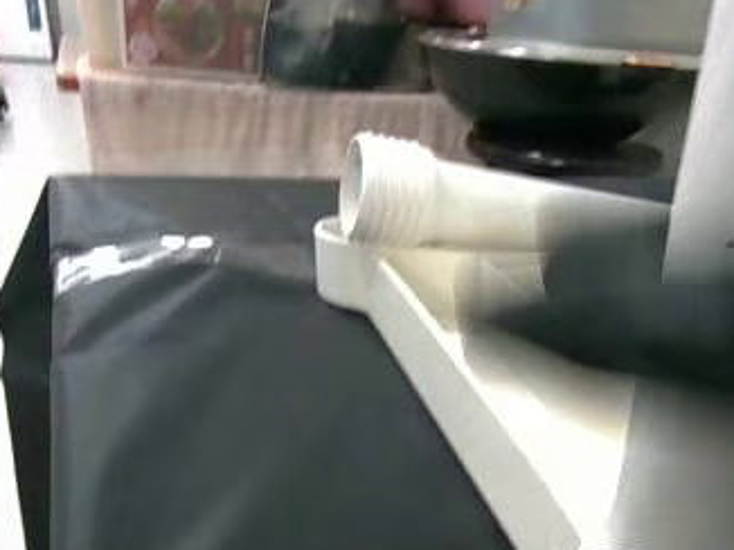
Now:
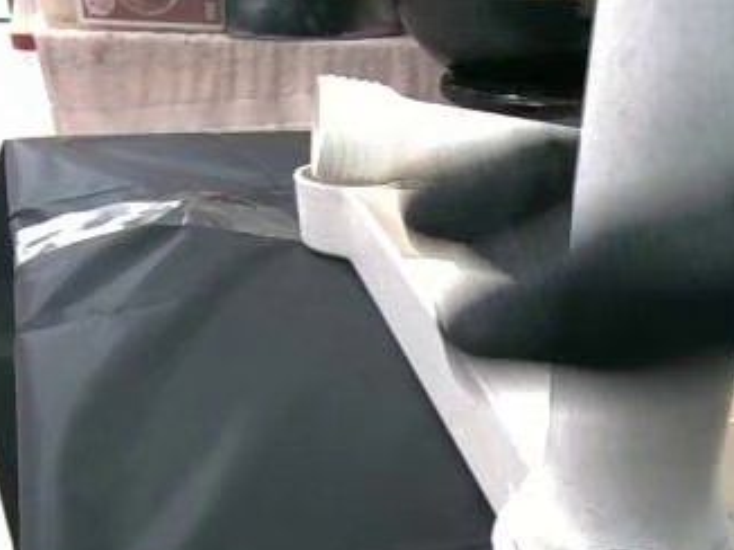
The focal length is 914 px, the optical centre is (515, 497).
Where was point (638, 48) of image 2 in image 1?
moved
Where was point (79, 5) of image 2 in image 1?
[124, 51]
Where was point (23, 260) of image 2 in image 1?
[62, 289]
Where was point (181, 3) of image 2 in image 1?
[221, 53]
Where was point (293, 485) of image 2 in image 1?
[312, 510]
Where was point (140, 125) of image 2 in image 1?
[174, 166]
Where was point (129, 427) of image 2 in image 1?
[158, 448]
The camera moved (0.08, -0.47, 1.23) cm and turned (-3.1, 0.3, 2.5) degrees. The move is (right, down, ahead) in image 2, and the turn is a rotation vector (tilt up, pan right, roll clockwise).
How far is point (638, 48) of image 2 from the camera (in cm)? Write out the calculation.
Same point in image 1: it moved, so can't triangulate
Estimated depth ≈ 12.6 cm
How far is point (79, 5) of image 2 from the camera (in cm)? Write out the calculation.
Same point in image 1: (124, 51)
Lens distortion: small
With the camera's turn undone = (124, 51) rotated by (3.1, -0.3, -2.5) degrees = (86, 5)
Disparity in x = 86 − 79 = 7 px, too small to triangulate
Estimated depth ≈ 85.7 cm
